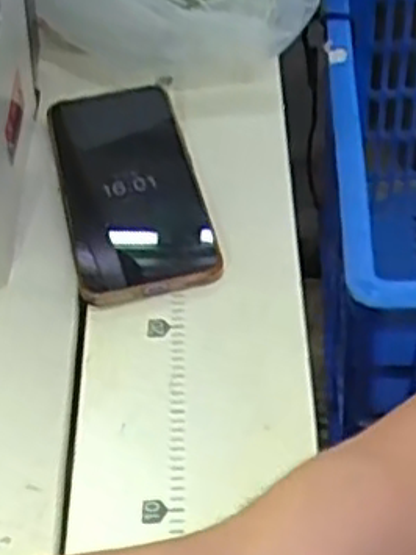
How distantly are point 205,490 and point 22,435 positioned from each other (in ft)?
0.29

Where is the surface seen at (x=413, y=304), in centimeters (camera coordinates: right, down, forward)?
(11.9, 1.5, 51.5)

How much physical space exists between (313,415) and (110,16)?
0.903ft

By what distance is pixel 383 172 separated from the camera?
1020 millimetres

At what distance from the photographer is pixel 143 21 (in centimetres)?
54.2

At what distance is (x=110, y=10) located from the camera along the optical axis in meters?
0.54

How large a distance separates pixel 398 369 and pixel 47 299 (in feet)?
0.83

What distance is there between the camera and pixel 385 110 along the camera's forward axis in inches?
37.74

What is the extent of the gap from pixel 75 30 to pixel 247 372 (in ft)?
0.83

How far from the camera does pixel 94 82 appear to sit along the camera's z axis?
581 millimetres

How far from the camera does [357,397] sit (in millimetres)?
632

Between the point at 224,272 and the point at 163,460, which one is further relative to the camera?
the point at 224,272

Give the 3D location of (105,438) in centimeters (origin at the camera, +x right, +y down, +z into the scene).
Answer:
(-4.8, 7.5, 42.3)

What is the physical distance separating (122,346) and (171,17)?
0.21 m

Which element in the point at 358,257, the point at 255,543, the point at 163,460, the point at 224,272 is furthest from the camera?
the point at 358,257

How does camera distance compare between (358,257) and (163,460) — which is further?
(358,257)

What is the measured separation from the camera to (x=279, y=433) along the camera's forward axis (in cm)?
41.8

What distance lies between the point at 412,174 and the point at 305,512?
84.9cm

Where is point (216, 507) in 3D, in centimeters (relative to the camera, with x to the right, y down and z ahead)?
(0.4, 10.1, 39.8)

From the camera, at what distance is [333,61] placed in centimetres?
65.4

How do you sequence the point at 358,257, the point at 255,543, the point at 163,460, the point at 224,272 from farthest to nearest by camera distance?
the point at 358,257 → the point at 224,272 → the point at 163,460 → the point at 255,543

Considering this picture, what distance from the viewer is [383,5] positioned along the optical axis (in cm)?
84.5
